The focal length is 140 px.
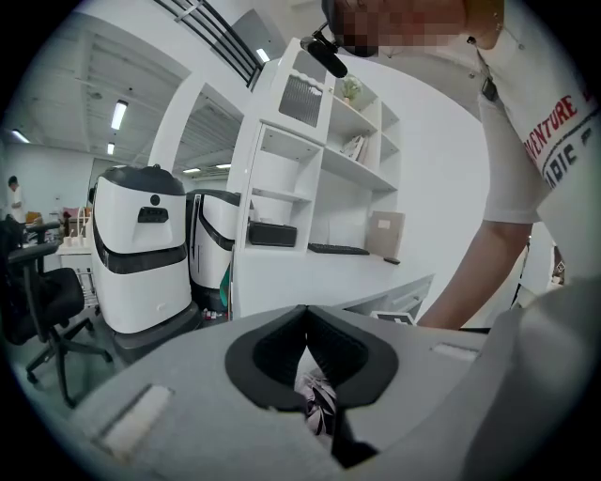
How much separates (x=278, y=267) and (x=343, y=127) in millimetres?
941

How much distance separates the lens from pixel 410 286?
18.50 inches

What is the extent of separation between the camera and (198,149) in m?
2.94

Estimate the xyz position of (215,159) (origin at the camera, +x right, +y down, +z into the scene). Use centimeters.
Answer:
(-255.3, -236.4, 350.9)

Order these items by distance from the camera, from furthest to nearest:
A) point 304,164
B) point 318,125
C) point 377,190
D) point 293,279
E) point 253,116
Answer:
1. point 253,116
2. point 377,190
3. point 304,164
4. point 318,125
5. point 293,279

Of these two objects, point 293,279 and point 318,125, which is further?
point 318,125

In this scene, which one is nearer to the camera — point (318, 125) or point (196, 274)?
point (318, 125)

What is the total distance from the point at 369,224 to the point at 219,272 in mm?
1254

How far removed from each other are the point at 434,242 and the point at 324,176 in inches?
35.18

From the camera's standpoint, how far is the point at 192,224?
39.97 inches

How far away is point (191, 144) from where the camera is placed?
258.8cm

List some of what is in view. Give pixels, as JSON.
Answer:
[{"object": "umbrella", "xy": [319, 410]}]

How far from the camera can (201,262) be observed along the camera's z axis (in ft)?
3.38

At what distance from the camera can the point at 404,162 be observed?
820mm

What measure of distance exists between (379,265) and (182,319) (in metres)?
1.24

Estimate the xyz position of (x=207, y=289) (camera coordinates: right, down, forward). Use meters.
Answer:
(-0.815, 0.440, 1.054)

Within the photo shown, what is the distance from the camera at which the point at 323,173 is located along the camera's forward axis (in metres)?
1.04

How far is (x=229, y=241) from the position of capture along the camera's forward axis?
3.512 feet
